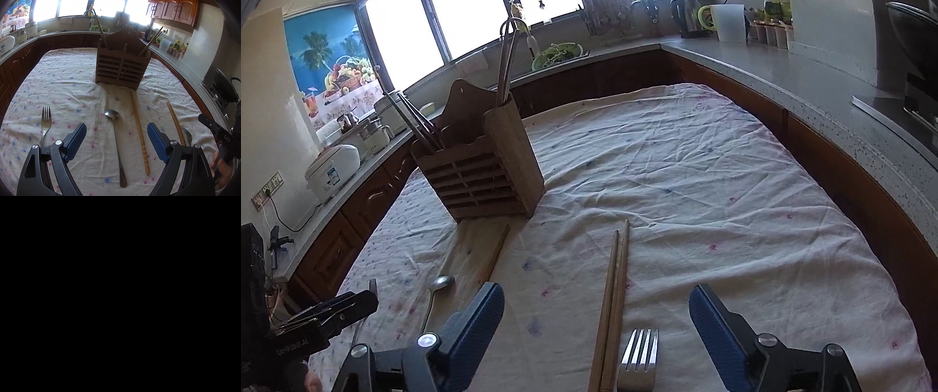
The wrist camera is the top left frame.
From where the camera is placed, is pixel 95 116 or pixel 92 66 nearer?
pixel 95 116

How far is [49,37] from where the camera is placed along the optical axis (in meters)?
0.79

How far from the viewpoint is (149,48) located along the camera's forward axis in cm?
84.7

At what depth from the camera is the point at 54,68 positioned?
31.0cm

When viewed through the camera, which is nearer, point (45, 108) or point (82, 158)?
point (82, 158)

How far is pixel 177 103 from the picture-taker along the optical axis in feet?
1.03

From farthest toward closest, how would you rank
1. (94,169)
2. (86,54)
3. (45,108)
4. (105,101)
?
(86,54) > (105,101) > (45,108) > (94,169)

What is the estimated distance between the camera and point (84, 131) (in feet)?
0.33

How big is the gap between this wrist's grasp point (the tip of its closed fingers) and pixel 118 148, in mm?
72

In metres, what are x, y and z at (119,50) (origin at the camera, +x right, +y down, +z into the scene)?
(0.009, -0.124, 0.220)

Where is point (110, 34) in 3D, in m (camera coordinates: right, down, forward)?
(-0.076, -0.823, 0.972)

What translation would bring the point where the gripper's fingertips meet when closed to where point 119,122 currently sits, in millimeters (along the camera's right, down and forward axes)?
(8, 19, 80)

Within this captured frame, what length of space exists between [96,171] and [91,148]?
0.157 ft

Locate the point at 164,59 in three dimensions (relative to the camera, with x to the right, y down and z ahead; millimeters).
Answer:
(408, -332, 663)

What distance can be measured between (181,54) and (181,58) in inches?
1.70

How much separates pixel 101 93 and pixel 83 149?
16.1 centimetres

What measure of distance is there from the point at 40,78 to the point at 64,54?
0.24 m

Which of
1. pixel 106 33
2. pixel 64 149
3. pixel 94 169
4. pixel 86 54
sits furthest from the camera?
pixel 106 33

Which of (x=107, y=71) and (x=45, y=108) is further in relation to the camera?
(x=107, y=71)

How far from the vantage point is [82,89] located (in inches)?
10.22

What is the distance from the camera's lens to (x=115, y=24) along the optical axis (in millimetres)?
1156

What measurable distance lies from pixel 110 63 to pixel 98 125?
0.551 feet

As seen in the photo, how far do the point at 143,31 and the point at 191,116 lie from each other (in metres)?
1.77

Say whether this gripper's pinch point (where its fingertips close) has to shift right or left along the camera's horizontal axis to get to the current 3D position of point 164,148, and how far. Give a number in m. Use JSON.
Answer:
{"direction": "right", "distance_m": 0.042}

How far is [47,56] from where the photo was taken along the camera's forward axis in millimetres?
384

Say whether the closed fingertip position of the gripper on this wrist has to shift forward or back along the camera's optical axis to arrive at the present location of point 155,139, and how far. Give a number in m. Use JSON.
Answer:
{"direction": "back", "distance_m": 0.046}

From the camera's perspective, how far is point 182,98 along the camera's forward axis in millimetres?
350
